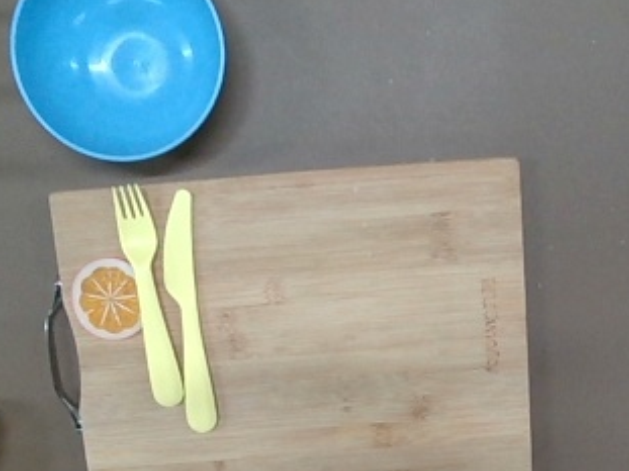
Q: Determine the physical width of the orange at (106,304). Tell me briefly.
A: The physical width of the orange at (106,304) comes out to 4.8cm.
